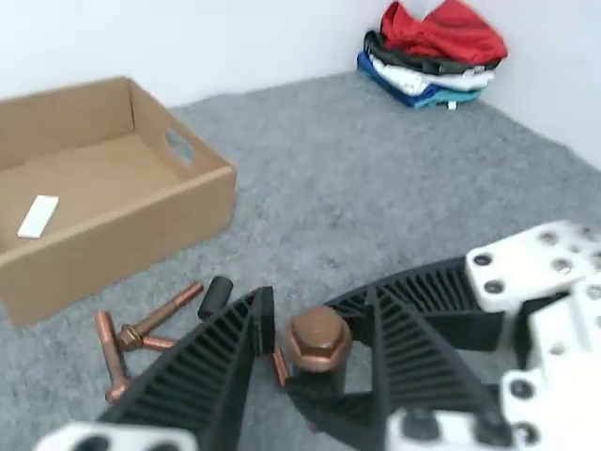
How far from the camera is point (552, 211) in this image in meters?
0.51

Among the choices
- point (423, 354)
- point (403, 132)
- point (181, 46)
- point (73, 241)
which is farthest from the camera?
point (403, 132)

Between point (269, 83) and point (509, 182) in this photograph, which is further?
point (269, 83)

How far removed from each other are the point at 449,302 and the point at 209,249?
0.28 m

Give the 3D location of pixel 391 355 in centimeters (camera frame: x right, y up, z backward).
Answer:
(2.0, -2.9, -9.4)

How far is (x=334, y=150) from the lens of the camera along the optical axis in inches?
20.72

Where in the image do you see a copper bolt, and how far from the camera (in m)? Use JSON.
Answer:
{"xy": [316, 342], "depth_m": 0.123}

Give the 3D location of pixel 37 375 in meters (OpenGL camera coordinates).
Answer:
(-0.173, -0.099, -0.280)

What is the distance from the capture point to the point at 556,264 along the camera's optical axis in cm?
12.3

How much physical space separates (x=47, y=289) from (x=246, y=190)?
0.690 ft

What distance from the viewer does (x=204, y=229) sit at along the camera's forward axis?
1.230 ft

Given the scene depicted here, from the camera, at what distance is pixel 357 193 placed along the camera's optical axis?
1.554ft

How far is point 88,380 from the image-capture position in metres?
0.28

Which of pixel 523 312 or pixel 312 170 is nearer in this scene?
pixel 523 312

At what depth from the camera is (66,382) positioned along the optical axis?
0.917ft

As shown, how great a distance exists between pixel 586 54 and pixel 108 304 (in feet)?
2.13

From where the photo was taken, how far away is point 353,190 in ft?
1.56

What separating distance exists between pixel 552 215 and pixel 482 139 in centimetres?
15.8
